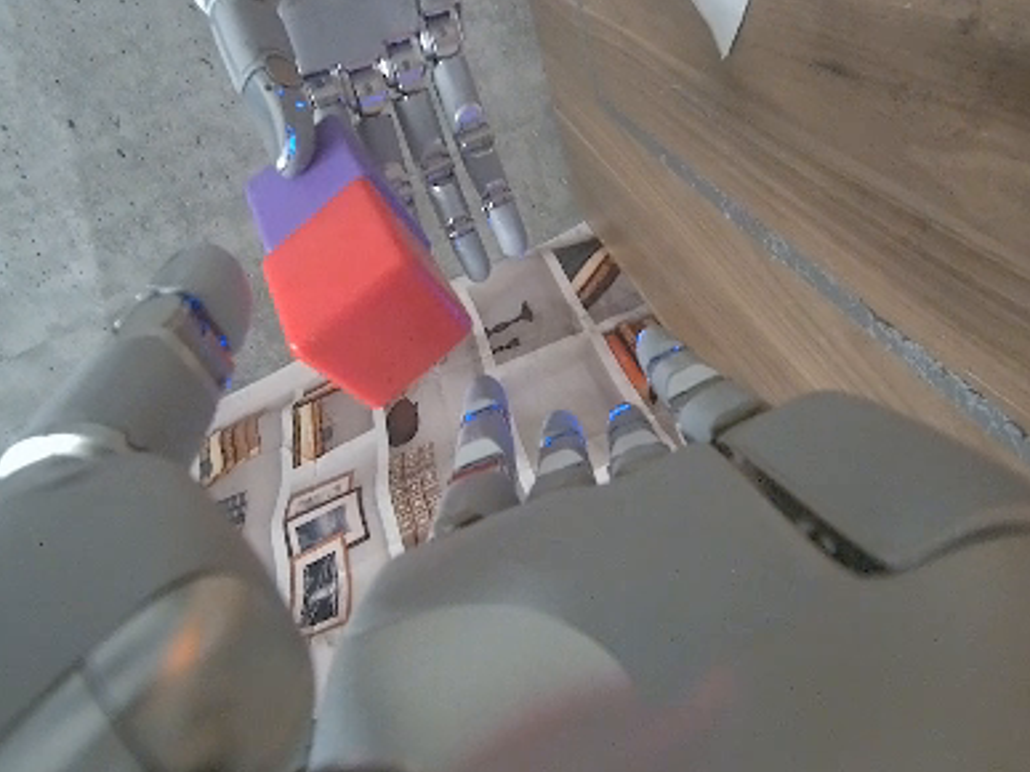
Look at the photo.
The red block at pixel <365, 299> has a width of 0.043 m.
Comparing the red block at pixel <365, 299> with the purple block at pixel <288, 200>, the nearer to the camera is the red block.
